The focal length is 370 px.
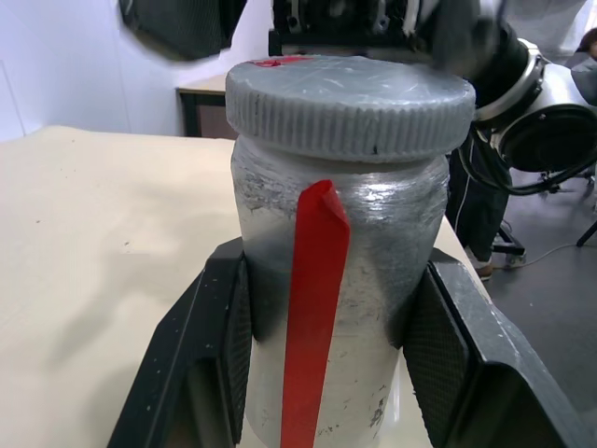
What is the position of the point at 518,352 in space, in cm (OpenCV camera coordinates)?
(3.5, 2.1, 5.9)

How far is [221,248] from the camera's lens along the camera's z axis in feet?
0.275

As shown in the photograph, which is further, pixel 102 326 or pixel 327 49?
pixel 102 326

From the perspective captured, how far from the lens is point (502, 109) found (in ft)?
0.877

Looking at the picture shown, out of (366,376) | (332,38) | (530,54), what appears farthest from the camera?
(530,54)

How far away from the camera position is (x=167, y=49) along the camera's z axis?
9.1cm

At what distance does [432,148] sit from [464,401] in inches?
1.67

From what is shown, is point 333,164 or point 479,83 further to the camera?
point 479,83

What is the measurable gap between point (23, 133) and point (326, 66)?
829 mm

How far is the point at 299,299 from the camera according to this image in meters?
0.068

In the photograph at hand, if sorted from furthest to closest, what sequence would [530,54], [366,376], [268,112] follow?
[530,54] → [366,376] → [268,112]

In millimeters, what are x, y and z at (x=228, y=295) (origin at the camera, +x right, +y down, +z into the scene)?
(-13, 13, 68)

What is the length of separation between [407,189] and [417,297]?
0.028 m

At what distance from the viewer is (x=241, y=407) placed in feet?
0.242

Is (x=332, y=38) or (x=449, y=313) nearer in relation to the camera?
(x=449, y=313)

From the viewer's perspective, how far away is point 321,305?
0.224 ft

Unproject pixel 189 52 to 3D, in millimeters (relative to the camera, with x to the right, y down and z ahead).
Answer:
(-29, -46, 98)

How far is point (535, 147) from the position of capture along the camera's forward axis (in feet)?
0.890

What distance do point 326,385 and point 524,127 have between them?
26.8cm

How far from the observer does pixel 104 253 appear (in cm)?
34.2

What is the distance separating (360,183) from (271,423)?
6.8 centimetres

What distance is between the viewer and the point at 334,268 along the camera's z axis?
0.065 metres

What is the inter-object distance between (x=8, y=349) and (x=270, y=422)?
238 millimetres
